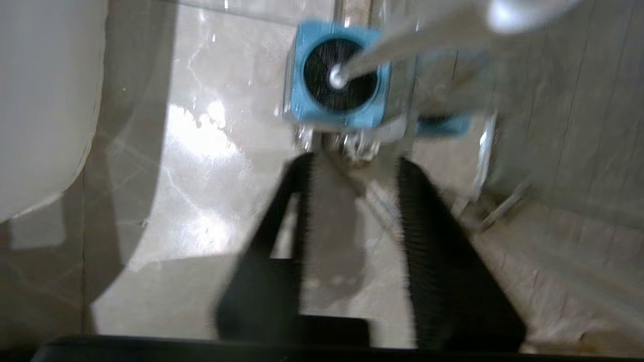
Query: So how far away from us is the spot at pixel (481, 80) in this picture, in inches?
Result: 21.0 inches
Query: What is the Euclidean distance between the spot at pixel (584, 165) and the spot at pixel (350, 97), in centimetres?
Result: 52.9 centimetres
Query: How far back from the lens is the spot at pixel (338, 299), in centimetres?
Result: 57.8 centimetres
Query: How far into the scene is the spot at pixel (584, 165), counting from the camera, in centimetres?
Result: 60.1 centimetres
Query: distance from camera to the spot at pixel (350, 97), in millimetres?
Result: 344 millimetres
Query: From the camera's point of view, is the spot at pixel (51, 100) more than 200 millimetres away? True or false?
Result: true
